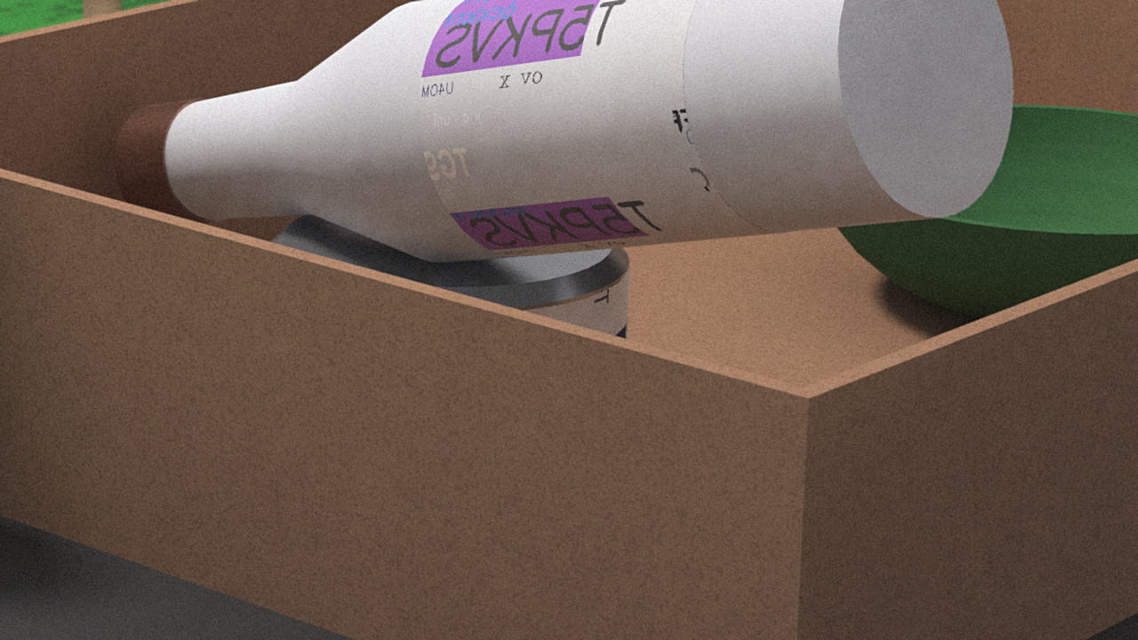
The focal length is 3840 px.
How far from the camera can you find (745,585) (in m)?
0.69

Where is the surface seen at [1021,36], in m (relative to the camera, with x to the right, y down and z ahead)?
(0.130, -0.081, 1.102)

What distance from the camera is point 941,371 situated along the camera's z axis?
0.70 m

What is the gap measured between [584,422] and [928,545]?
68mm

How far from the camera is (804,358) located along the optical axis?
93.0 cm

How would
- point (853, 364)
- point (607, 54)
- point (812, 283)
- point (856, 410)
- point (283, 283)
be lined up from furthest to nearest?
point (812, 283)
point (853, 364)
point (607, 54)
point (283, 283)
point (856, 410)

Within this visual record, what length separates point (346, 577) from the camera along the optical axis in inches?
29.76

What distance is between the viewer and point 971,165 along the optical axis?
79.2 centimetres

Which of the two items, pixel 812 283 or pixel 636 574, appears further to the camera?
pixel 812 283

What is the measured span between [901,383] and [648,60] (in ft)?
0.41

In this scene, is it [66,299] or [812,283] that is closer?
[66,299]

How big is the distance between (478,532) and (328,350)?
4.8 cm

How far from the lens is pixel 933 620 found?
721 millimetres

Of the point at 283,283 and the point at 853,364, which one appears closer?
the point at 283,283

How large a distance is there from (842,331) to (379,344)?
0.24 meters

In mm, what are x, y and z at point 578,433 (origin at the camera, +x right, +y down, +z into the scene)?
(2, 21, 709)

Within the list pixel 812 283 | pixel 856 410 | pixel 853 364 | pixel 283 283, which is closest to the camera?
pixel 856 410

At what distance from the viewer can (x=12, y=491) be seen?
2.674 feet

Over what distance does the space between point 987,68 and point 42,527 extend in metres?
0.22

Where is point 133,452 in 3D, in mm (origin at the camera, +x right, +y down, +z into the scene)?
(-89, 27, 788)

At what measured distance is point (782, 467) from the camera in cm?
67.9

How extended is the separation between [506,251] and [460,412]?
12.8 centimetres

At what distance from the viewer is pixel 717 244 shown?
102.2 cm
